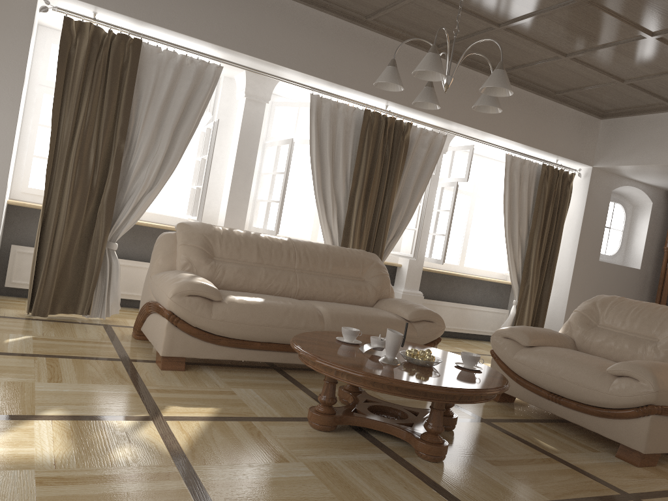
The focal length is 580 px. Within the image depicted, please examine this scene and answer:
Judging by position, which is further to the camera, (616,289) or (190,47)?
(616,289)

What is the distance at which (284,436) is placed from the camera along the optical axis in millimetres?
2704

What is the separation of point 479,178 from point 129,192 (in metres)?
4.37

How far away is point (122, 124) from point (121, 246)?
1.29 meters

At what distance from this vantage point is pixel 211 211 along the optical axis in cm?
561

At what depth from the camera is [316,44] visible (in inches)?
196

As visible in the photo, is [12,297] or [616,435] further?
[12,297]

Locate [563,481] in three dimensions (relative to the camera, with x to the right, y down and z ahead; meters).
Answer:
(1.10, 1.10, 2.77)

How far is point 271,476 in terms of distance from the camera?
225 centimetres

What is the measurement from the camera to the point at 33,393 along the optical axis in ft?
8.84

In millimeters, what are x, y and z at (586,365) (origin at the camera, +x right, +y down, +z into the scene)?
(1571, 716, 3595)

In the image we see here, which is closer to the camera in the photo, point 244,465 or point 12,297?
point 244,465

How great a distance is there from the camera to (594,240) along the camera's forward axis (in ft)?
22.6

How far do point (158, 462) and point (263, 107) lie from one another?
383 cm

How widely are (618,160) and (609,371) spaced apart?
3.79m

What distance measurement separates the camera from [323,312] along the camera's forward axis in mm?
3971

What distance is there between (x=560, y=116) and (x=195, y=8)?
4.09 meters

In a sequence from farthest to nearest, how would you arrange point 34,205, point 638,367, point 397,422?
point 34,205 → point 638,367 → point 397,422

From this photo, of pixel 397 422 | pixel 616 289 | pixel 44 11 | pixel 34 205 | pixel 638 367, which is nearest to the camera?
pixel 397 422

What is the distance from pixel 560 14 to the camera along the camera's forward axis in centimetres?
434

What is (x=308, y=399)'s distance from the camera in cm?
338

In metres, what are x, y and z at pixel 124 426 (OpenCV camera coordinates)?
(-0.90, 0.76, 2.48)

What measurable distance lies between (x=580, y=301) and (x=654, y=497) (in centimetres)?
437
